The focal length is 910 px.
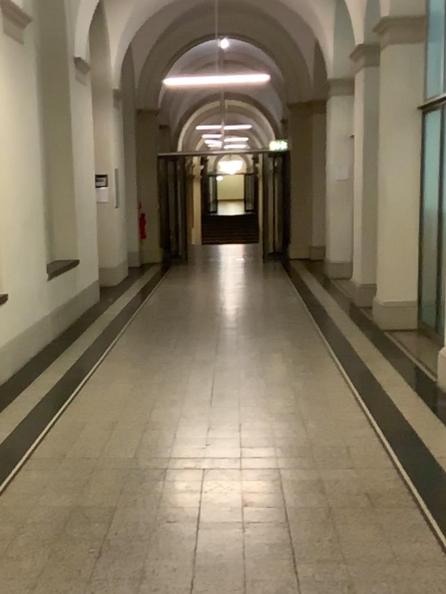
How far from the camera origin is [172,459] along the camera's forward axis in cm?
495

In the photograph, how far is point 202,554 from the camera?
374 centimetres

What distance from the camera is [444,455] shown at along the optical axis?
16.4ft

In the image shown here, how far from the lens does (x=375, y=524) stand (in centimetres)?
406

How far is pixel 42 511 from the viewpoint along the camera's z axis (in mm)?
4218
